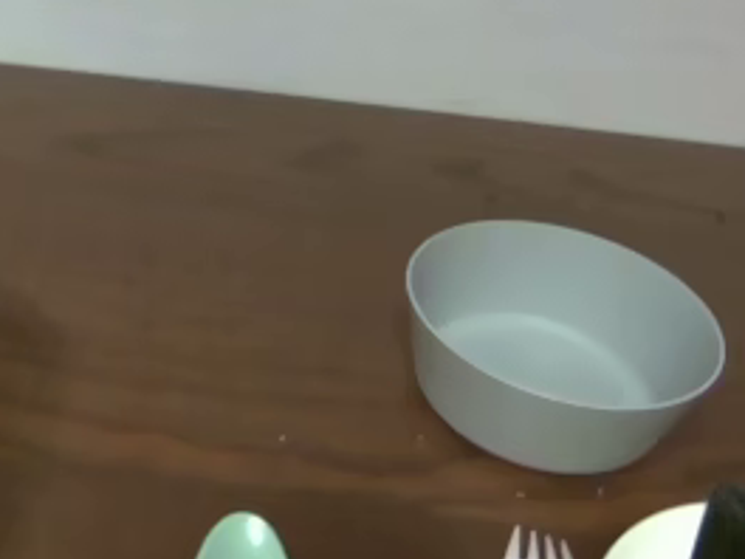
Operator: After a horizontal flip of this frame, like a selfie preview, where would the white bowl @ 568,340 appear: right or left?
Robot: left
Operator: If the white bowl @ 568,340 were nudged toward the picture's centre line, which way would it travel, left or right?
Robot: left
